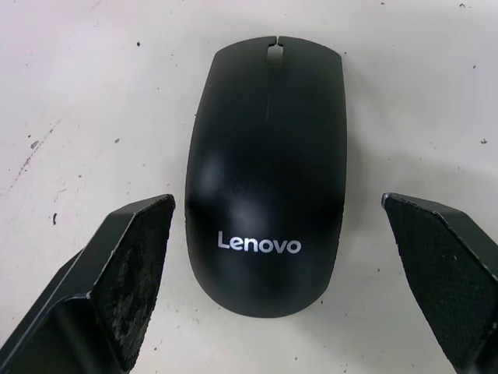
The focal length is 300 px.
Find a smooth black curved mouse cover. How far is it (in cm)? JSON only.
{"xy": [267, 169], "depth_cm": 9.7}
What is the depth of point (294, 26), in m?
0.144
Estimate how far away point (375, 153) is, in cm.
12.4
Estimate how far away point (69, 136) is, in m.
0.140
